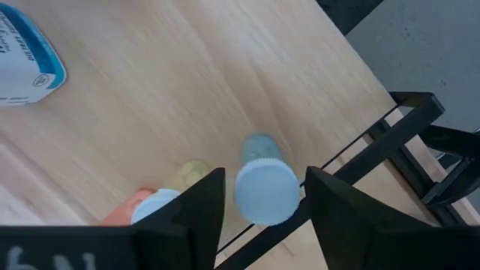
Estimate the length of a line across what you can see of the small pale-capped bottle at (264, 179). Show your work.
Actual span ≈ 2.3 cm
Opposite edges: (236, 179), (297, 179)
Apparent span = 297 - 236 = 61 px
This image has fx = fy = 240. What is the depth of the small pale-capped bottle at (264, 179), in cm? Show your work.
Depth = focal length · actual span / apparent span = 240 · 2.3 / 61 = 9.0 cm
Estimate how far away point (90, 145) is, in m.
0.154
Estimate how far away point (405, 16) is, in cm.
91.0
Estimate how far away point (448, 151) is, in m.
0.289
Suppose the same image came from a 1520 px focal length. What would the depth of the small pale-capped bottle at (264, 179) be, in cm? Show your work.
Depth = focal length · actual span / apparent span = 1520 · 2.3 / 61 = 57.3 cm
